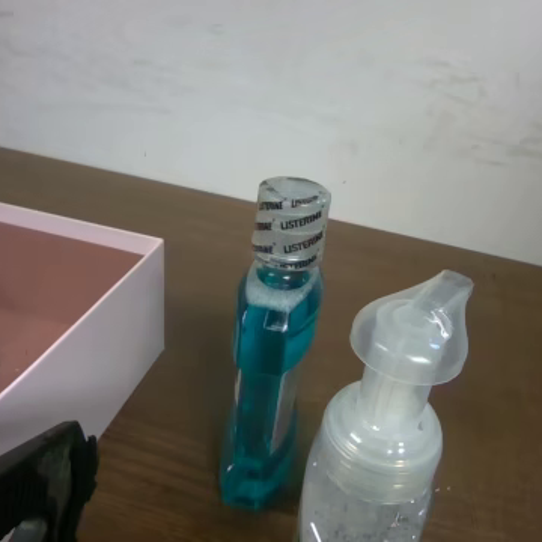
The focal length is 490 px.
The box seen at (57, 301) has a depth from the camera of 361 mm.
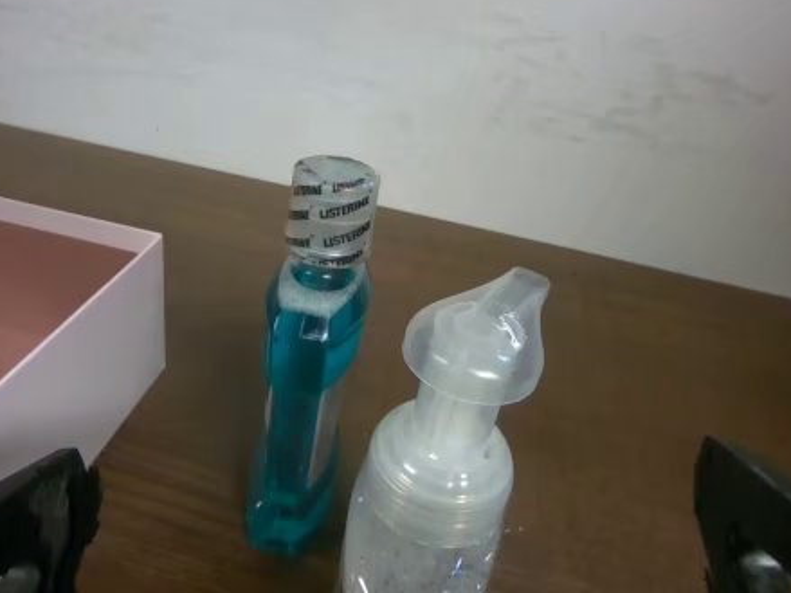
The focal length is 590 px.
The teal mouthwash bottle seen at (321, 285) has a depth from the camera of 210 mm.
